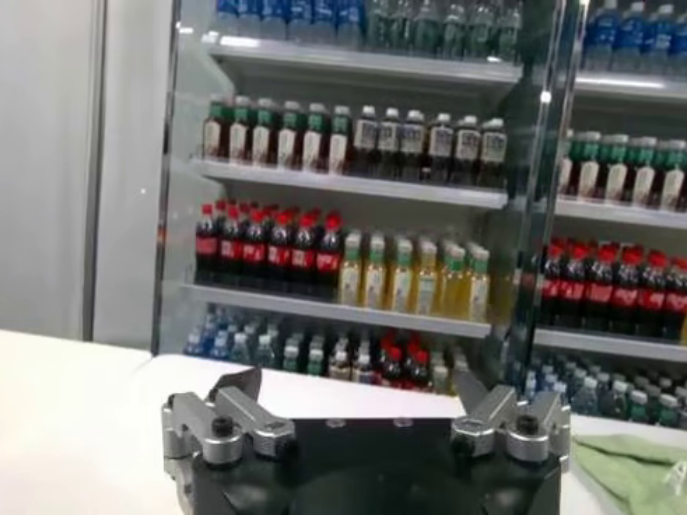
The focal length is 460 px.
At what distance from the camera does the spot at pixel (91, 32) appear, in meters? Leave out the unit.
1.815
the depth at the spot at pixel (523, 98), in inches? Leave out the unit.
48.1
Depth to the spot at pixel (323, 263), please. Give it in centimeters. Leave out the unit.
131.2
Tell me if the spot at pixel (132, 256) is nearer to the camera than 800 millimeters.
no
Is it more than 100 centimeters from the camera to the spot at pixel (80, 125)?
yes
